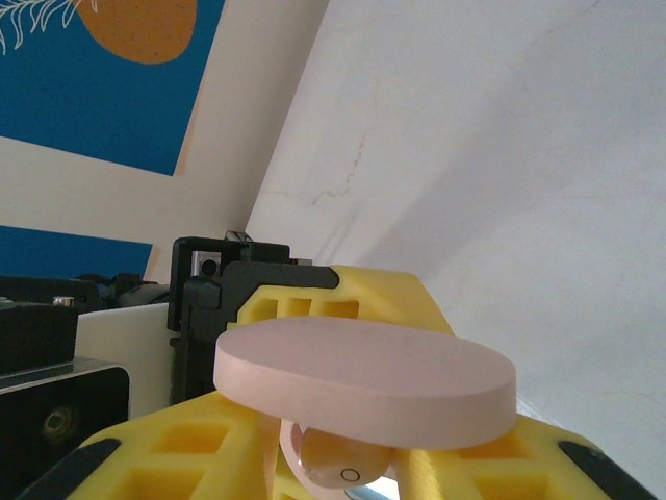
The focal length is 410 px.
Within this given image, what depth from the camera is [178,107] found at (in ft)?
2.022

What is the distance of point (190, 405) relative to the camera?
7.5 cm

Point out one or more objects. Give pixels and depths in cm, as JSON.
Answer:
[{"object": "earbud", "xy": [338, 464], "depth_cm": 9.0}]

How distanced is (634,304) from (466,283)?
134 millimetres

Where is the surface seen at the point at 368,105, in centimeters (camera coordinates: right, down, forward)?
(4.9, -18.5, 52.3)

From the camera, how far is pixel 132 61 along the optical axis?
1.827 feet

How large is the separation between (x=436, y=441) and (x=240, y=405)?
0.035m

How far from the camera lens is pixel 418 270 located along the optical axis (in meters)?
0.436

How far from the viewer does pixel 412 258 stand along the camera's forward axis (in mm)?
444

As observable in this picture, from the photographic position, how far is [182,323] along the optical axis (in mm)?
145

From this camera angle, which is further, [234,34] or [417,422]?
[234,34]

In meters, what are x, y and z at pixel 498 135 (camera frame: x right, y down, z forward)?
(0.159, -0.108, 0.386)

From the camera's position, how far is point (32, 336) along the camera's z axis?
4.09 inches

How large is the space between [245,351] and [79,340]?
0.079m

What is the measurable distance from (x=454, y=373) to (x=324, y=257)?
0.484 meters

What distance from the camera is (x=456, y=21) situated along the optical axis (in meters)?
0.437

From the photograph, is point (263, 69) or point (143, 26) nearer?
point (143, 26)

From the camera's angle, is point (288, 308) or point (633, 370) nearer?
point (288, 308)
